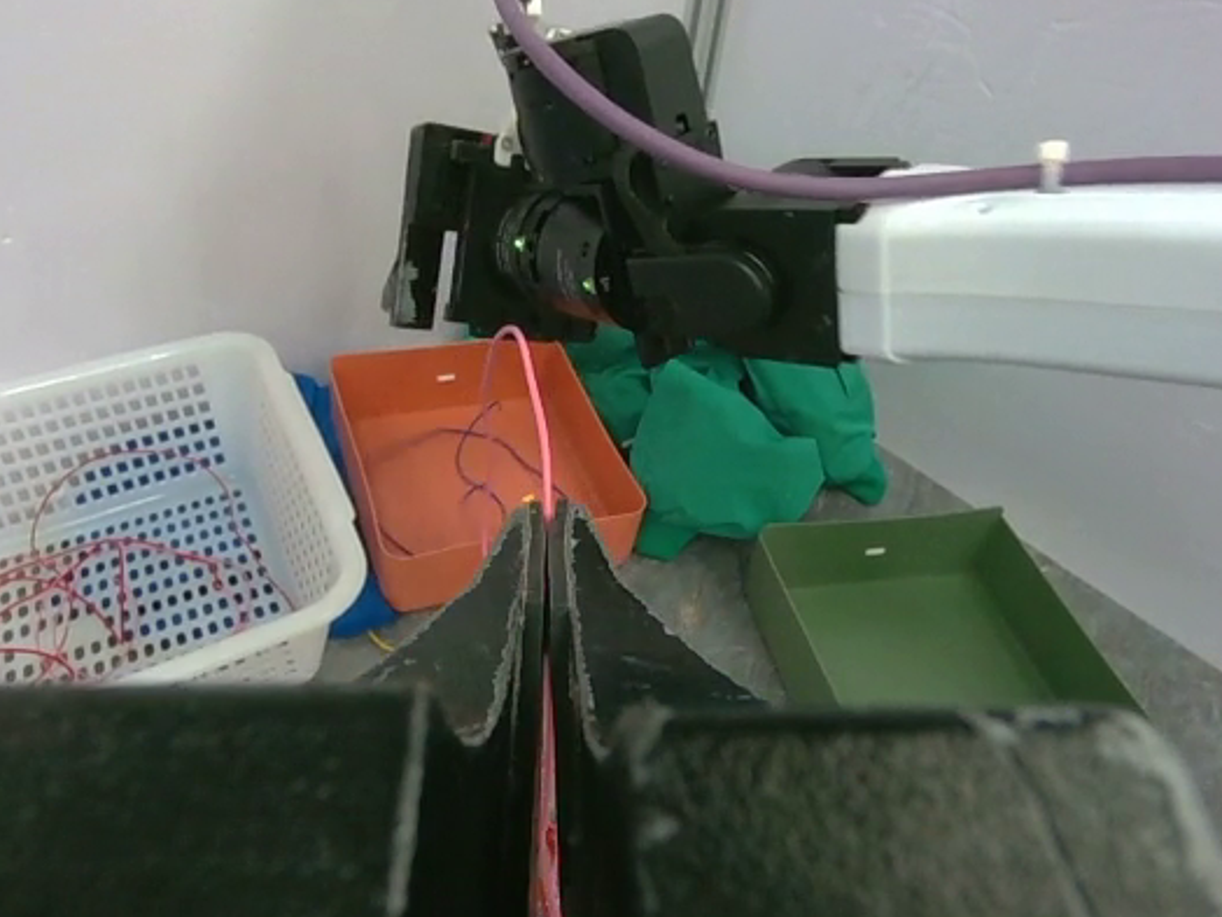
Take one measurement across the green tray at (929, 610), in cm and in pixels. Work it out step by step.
Physical span: about 20.2 cm
Edges: (751, 605), (1066, 610)
Span in pixels = sqrt((1066 - 751)^2 + (610 - 605)^2) = 315 px
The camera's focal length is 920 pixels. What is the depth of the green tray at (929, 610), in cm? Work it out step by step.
Depth = focal length * physical span / span in pixels = 920 * 20.2 / 315 = 59.0 cm
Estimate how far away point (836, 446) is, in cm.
69.4
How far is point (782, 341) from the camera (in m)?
0.322
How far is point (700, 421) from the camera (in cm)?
62.3
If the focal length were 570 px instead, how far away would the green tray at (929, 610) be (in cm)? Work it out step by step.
Depth = focal length * physical span / span in pixels = 570 * 20.2 / 315 = 36.6 cm
